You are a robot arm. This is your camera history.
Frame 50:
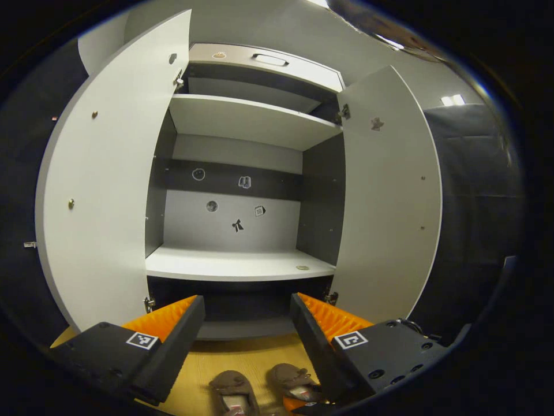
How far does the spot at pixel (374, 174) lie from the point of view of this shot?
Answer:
38.6 centimeters
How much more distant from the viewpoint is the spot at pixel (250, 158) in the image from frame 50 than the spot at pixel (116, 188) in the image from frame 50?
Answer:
48.7 centimeters
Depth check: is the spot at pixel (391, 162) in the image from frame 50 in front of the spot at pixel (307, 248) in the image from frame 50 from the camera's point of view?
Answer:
yes
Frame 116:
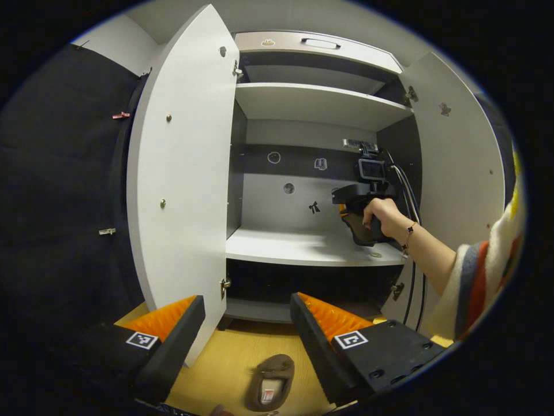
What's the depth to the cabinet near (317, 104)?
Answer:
46.3 centimeters
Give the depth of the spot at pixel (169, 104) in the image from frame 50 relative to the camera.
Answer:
36.2 centimeters
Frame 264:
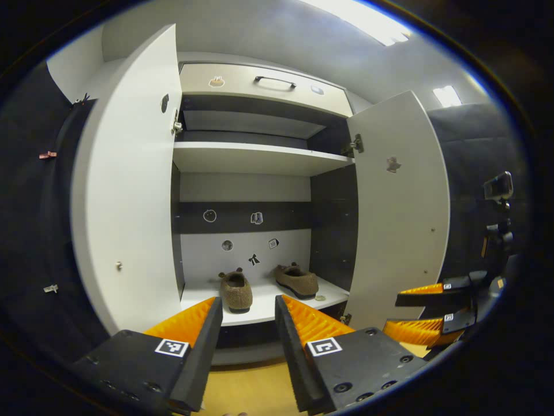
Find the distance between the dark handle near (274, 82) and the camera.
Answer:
42.4 centimeters
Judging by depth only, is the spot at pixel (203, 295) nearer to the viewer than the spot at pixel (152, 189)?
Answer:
no
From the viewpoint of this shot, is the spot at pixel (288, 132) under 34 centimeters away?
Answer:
no
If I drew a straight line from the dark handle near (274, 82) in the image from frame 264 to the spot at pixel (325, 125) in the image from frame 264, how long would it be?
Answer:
25.8 centimeters
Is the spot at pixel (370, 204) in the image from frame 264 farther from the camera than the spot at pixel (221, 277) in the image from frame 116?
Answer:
yes
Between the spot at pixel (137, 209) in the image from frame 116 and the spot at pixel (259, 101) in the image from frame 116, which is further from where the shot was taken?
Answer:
the spot at pixel (259, 101) in the image from frame 116
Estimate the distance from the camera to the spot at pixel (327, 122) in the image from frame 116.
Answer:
60.5 centimeters
